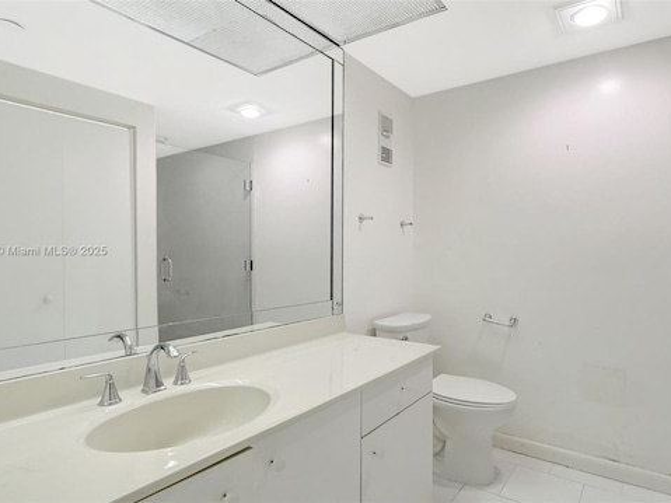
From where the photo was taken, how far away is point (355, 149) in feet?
7.12

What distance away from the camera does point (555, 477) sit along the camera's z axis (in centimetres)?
196

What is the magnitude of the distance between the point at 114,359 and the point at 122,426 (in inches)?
8.9

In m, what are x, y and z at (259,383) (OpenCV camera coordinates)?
(-0.23, 0.42, 1.27)

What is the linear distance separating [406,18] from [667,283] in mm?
1790

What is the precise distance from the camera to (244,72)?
5.53ft

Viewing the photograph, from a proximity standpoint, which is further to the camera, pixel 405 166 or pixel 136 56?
pixel 405 166

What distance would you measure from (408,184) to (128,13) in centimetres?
177

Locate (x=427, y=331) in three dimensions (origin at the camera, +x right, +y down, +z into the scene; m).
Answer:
(0.58, 0.49, 2.36)

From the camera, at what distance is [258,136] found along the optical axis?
174cm

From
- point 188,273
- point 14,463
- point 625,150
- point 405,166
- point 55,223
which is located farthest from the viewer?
point 405,166

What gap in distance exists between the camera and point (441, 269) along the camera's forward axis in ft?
8.32

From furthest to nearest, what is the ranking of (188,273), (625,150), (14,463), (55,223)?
1. (625,150)
2. (188,273)
3. (55,223)
4. (14,463)

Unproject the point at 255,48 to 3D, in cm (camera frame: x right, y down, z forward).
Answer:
(-33, -87, 170)

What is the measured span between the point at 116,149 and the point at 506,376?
224 cm

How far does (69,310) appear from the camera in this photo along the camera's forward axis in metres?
1.18

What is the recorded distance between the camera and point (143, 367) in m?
1.27

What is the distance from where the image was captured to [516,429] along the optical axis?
223cm

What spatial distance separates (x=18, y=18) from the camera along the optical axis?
3.66 ft

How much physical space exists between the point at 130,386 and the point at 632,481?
235 centimetres

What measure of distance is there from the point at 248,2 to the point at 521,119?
1589 mm

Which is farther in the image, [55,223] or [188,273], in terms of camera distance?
[188,273]

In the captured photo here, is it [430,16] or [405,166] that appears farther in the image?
[405,166]
